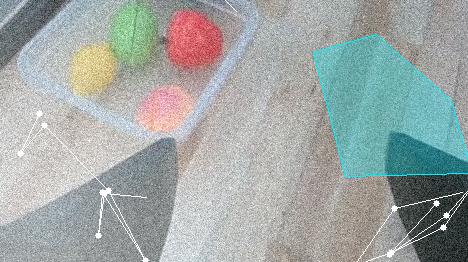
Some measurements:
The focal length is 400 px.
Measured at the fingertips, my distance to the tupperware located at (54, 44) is 13 in.
